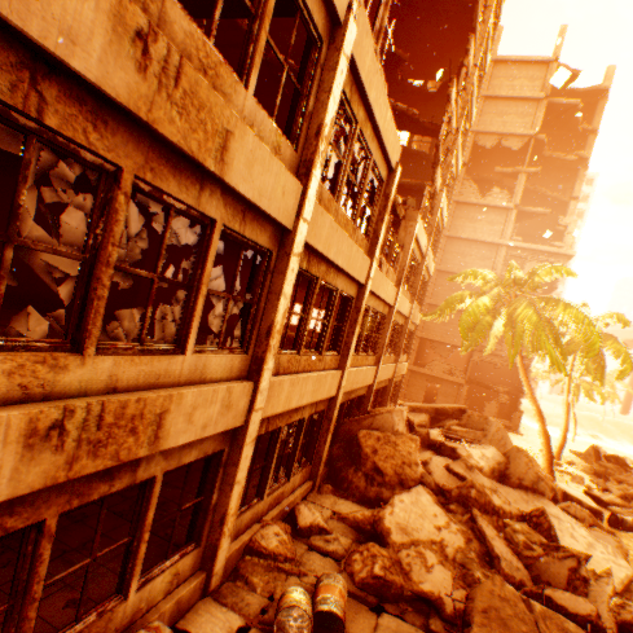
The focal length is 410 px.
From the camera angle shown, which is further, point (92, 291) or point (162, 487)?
point (162, 487)

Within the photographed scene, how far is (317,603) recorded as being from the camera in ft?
19.7

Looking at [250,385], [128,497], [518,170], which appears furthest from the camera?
[518,170]

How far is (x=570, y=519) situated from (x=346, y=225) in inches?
447

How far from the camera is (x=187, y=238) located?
42.3 feet

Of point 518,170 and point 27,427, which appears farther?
point 518,170

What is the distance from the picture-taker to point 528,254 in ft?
118

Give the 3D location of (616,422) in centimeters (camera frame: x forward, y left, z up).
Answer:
(7073, -5096, -1826)

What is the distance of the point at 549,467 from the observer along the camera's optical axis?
63.8 feet

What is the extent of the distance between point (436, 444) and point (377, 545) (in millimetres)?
5864

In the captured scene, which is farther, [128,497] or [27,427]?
[128,497]

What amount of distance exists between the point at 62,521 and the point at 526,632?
7313 mm

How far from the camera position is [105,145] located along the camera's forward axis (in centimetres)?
320

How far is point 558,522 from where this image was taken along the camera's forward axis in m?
12.1

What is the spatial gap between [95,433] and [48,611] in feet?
10.2

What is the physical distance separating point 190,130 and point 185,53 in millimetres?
621

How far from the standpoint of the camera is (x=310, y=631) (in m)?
5.35

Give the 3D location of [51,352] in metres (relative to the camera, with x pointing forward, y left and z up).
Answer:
(3.15, 2.06, -0.29)

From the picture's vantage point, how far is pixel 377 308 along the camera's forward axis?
13.8 m

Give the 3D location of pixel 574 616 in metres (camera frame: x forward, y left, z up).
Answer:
(6.59, -4.22, -4.94)

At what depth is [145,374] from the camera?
13.6 feet

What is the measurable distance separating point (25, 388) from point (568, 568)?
387 inches

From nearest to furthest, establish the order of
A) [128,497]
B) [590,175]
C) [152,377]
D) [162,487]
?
[152,377], [128,497], [162,487], [590,175]
